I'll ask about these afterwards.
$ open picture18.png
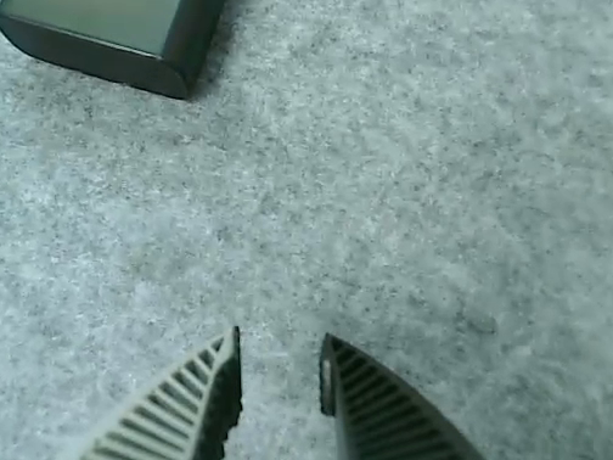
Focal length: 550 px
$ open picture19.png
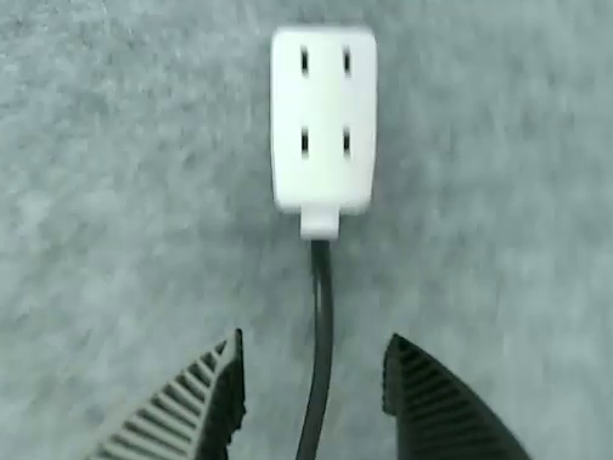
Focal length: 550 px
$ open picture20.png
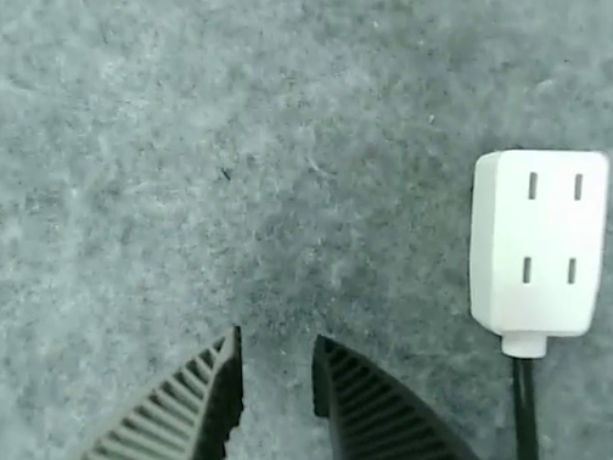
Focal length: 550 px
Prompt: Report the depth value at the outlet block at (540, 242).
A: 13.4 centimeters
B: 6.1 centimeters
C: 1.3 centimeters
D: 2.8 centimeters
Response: A

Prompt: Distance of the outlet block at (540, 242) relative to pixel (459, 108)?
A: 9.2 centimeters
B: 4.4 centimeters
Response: B

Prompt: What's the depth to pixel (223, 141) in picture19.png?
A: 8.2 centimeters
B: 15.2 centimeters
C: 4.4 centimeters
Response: B

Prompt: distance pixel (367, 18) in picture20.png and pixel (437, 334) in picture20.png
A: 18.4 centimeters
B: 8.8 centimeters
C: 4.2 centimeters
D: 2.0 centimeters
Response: B

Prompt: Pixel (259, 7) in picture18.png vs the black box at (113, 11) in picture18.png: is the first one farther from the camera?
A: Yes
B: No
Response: A

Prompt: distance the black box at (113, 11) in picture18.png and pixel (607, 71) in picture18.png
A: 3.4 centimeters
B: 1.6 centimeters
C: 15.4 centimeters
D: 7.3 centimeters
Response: C

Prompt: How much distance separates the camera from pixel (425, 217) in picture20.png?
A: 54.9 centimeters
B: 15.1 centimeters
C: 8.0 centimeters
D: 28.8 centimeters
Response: B

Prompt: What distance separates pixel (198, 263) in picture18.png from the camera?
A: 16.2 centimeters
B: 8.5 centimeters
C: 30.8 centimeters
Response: A

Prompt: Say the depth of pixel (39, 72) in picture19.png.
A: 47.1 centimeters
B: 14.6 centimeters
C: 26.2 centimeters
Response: B

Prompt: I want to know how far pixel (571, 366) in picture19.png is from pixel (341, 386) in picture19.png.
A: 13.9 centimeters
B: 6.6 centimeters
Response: B

